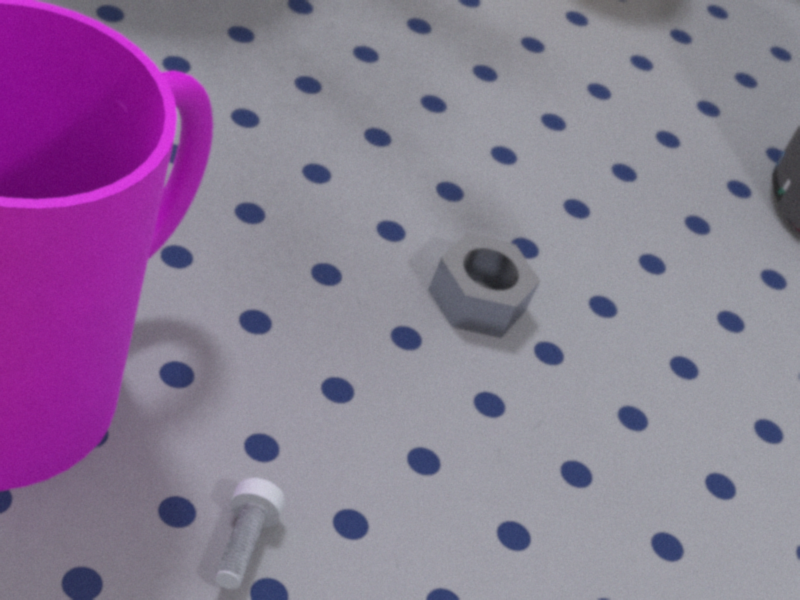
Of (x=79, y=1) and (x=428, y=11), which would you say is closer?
(x=79, y=1)

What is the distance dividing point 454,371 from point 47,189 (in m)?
0.152

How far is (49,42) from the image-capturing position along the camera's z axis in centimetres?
40.6

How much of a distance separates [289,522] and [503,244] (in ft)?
0.470

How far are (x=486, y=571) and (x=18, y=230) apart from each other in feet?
0.607

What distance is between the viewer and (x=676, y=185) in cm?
61.6

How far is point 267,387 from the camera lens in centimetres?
48.0

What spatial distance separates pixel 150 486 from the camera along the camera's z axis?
0.441 m

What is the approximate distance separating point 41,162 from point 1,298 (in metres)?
0.081

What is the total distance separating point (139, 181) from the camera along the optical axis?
1.191 ft

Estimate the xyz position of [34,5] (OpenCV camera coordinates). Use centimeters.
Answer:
(-9.9, -8.0, 39.9)

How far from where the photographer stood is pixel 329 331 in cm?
50.4

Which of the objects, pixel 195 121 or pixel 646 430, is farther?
pixel 646 430

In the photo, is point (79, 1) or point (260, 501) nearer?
point (260, 501)

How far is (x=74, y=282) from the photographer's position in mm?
372

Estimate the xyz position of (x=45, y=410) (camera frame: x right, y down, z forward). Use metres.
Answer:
(-0.098, 0.030, 0.406)

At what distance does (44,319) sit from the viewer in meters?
0.377

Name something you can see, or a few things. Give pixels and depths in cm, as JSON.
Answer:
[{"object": "bolt", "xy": [252, 516], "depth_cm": 43.0}]
